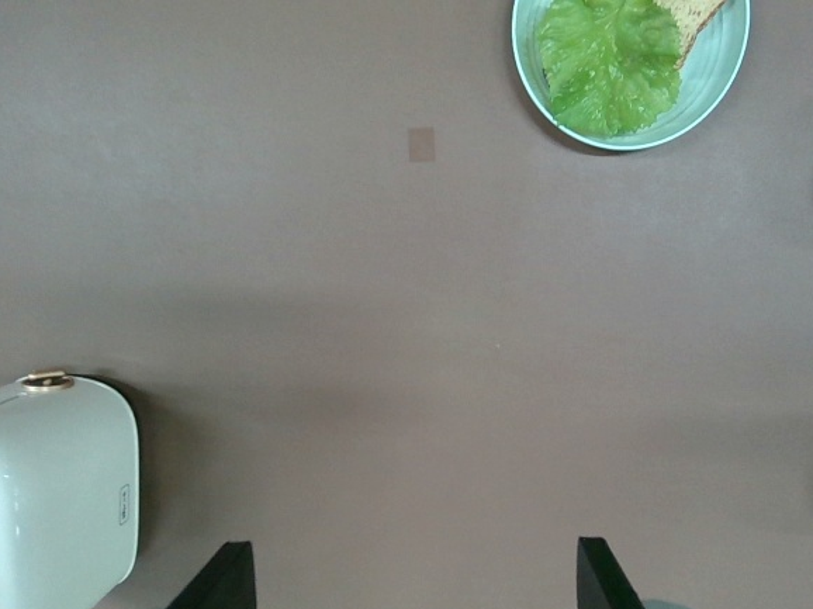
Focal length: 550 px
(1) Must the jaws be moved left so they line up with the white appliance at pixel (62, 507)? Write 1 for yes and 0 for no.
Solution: 1
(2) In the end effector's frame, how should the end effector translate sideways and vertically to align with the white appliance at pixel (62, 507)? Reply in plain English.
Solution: In the gripper's frame, pointing the fingers straight at the white appliance at pixel (62, 507) calls for a shift of 32 centimetres to the left and 10 centimetres down.
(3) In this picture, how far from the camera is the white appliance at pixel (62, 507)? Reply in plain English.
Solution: The estimated depth of the white appliance at pixel (62, 507) from the camera is 46 centimetres.
